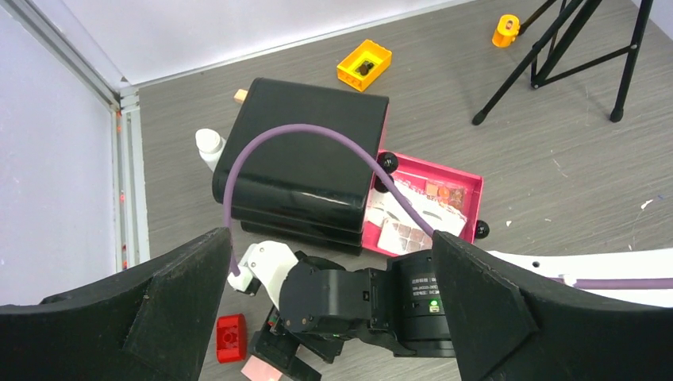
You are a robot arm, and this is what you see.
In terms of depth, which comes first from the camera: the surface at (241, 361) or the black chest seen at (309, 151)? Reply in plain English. Looks like the black chest seen at (309, 151).
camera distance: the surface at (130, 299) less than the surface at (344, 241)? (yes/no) yes
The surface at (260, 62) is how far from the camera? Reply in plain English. Looks like 29.1 inches.
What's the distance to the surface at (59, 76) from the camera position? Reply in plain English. 23.5 inches from the camera.
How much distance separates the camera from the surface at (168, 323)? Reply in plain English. The surface at (168, 323) sits about 3.6 inches away.
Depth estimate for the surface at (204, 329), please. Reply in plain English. 4.6 inches, roughly.
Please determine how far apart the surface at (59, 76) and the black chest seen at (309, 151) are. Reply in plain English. I get 20.0 inches.
